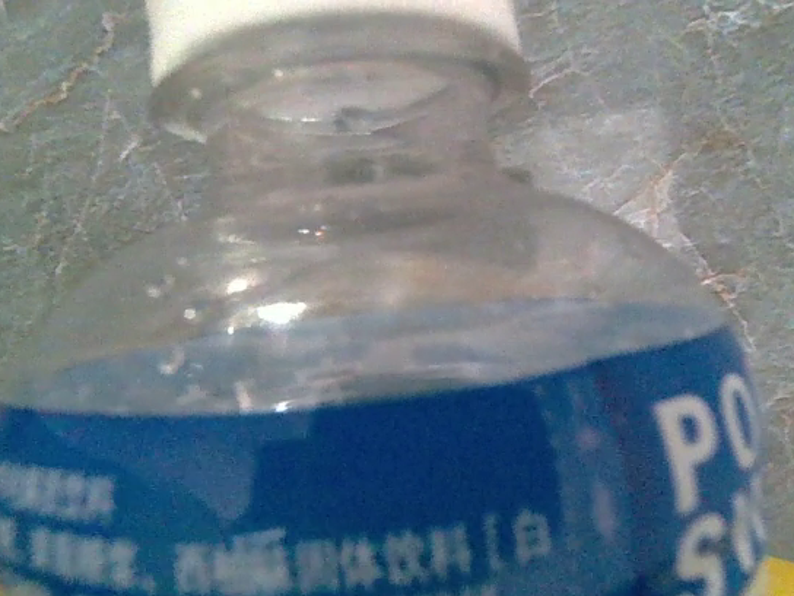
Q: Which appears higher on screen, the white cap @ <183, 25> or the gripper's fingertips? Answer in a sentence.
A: In the photo, the white cap @ <183, 25> appears higher than the gripper's fingertips.
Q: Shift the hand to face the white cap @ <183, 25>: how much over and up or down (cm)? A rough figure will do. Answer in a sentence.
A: For the TCP to aim directly at the white cap @ <183, 25>, the required in-plane correction is 3cm to the left and 8cm up.
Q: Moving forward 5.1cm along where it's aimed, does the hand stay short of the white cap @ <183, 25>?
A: no
